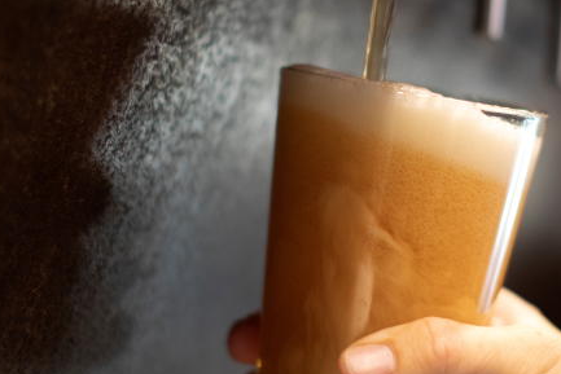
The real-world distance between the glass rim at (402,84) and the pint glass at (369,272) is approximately 60 mm.
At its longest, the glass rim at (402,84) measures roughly 84 mm.
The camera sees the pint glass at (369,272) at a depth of 567 mm.
